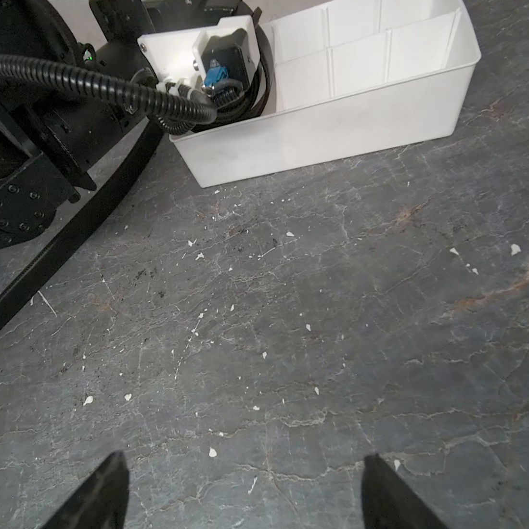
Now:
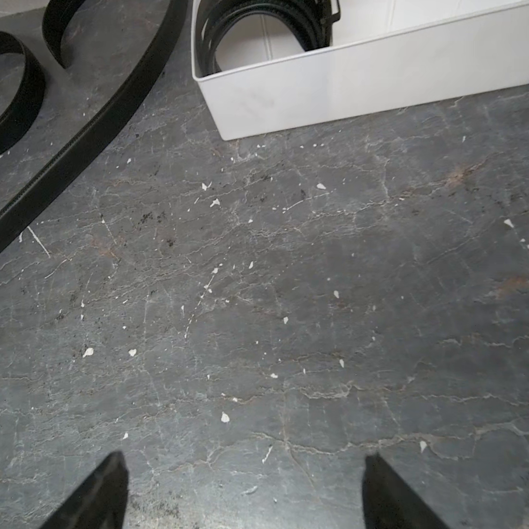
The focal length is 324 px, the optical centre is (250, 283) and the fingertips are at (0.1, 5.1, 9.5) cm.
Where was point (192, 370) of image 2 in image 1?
[182, 409]
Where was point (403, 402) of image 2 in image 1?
[375, 423]
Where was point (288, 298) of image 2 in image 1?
[266, 334]
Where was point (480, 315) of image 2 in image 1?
[438, 335]
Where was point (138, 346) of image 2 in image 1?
[133, 390]
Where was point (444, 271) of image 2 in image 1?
[401, 298]
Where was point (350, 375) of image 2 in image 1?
[325, 401]
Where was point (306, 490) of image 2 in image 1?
[290, 519]
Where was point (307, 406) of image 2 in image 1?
[287, 435]
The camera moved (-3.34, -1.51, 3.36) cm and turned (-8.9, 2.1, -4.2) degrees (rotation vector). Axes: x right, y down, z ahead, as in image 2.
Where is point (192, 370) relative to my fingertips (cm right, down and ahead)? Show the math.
In image 1: (182, 409)
Lens distortion: small
Corrected for the turn = (182, 409) rotated by (8.9, -2.1, 4.2) degrees = (166, 349)
Disparity in x = 166 − 192 = -26 px
Pixels from centre = 166 − 250 = -84 px
Depth = (focal length × move right − pixels from centre × move ahead) ÷ disparity = (324 × (-3.34) − (-84) × 3.36) ÷ (-26) = (-1082.16 − (-282.24)) ÷ (-26) = -799.92 ÷ (-26) = 30.8 cm
Right of the camera ≈ -5.5 cm
Down from the camera ≈ 7.7 cm
Offset = (right, down, depth) − fingertips = (-5.5, 7.7, 30.8) − (0.1, 5.1, 9.5) = (-5.6, 2.6, 21.3) cm
Between the fingers? no
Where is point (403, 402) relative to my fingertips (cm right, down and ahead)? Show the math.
In image 1: (375, 423)
Lens distortion: small
Corrected for the turn = (375, 423) rotated by (8.9, -2.1, 4.2) degrees = (347, 373)
Disparity in x = 347 − 403 = -56 px
Pixels from centre = 347 − 250 = 97 px
Depth = (focal length × move right − pixels from centre × move ahead) ÷ disparity = (324 × (-3.34) − 97 × 3.36) ÷ (-56) = (-1082.16 − 325.92) ÷ (-56) = -1408.08 ÷ (-56) = 25.1 cm
Right of the camera ≈ 12.0 cm
Down from the camera ≈ 8.6 cm
Offset = (right, down, depth) − fingertips = (12.0, 8.6, 25.1) − (0.1, 5.1, 9.5) = (11.9, 3.5, 15.6) cm
Between the fingers? no
